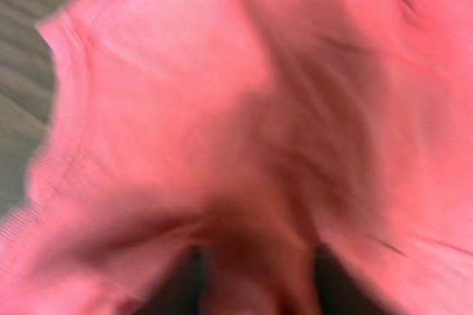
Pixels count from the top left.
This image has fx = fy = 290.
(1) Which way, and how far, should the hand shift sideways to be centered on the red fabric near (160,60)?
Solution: 2.2 in to the left.
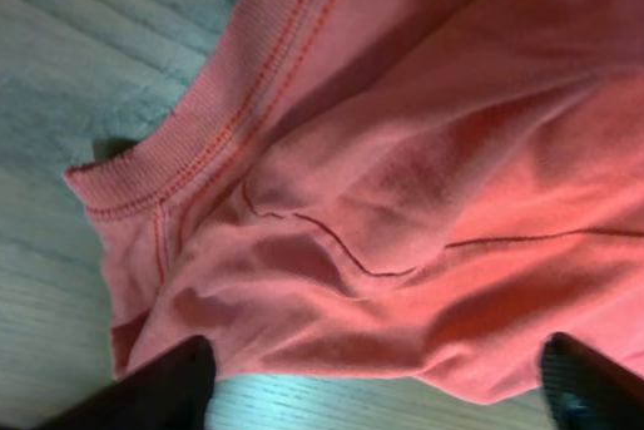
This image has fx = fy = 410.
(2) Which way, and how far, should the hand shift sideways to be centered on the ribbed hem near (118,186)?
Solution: 3.2 in to the left.
